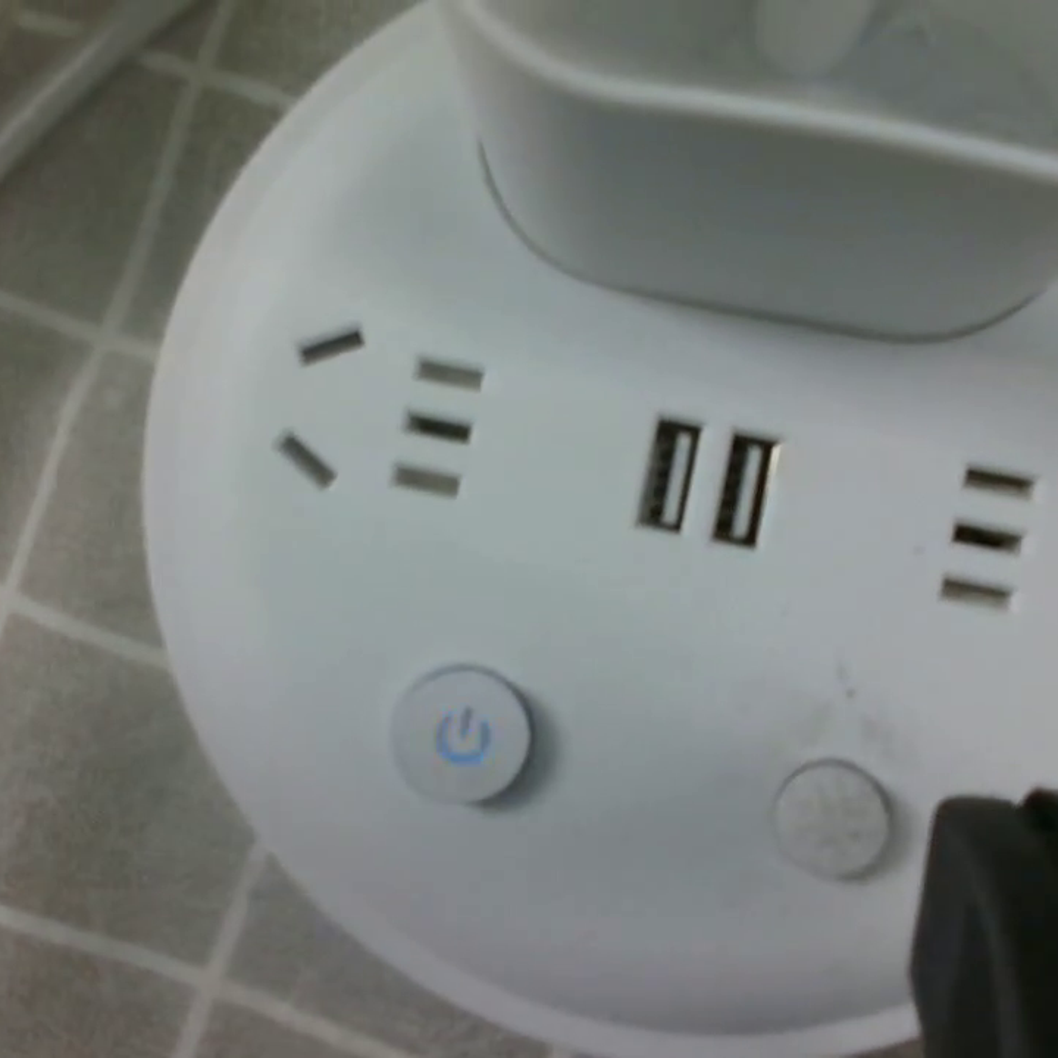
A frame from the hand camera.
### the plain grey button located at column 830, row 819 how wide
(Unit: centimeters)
1.3 cm

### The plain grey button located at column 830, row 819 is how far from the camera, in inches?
5.8 in

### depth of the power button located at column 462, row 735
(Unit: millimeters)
148 mm

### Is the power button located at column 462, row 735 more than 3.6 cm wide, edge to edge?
no

